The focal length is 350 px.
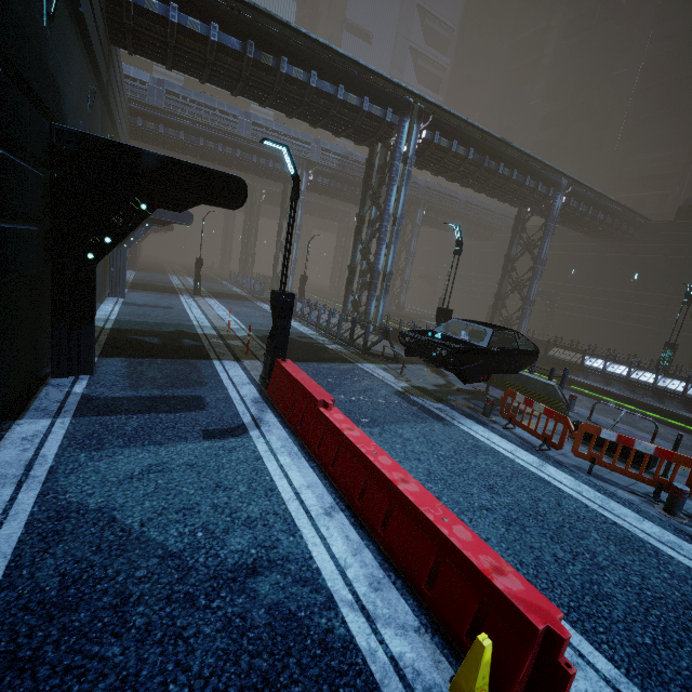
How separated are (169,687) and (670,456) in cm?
847

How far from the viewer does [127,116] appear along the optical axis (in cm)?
2323

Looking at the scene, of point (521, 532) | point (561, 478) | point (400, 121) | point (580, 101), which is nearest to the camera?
point (521, 532)

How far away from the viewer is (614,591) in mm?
4215

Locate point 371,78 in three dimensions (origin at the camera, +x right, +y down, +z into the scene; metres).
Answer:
(1.16, -12.17, 15.73)

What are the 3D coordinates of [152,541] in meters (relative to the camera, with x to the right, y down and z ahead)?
(-2.12, 2.14, 3.80)

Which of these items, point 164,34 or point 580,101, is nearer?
point 164,34

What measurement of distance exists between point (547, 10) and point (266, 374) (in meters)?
78.7

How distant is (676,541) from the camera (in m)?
5.45

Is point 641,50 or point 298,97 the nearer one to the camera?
point 298,97

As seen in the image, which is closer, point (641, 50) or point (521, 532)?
point (521, 532)

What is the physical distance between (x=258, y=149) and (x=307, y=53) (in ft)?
49.7

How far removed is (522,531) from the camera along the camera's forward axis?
198 inches

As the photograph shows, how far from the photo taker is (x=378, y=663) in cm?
298

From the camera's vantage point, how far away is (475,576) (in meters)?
3.18

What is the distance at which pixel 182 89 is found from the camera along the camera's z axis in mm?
24578

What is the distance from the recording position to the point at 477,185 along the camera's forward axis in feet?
73.3

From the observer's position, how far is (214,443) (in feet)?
19.4

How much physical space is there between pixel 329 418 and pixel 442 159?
18919 mm

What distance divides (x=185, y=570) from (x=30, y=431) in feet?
12.6

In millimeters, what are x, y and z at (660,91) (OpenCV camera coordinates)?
(35632, -28886, 39250)

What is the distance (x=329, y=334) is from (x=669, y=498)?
1355cm

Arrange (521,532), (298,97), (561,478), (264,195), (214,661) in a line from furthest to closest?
(264,195)
(298,97)
(561,478)
(521,532)
(214,661)
